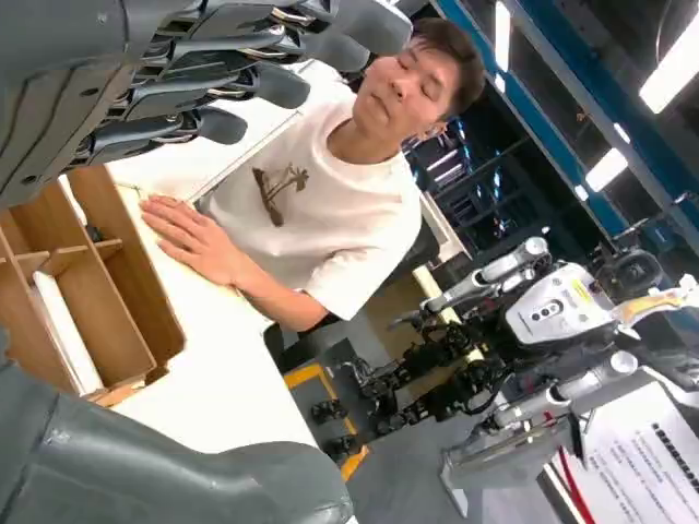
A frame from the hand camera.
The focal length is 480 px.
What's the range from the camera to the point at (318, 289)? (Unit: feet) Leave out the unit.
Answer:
2.9
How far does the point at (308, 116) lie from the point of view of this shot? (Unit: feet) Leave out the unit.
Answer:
3.0
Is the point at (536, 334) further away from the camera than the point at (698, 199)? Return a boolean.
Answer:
False
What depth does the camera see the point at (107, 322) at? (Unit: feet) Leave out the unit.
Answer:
1.2
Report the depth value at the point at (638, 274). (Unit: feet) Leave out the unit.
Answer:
6.2
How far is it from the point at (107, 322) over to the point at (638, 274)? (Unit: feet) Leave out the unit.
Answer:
6.5
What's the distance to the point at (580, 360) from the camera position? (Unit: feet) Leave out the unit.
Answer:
6.4
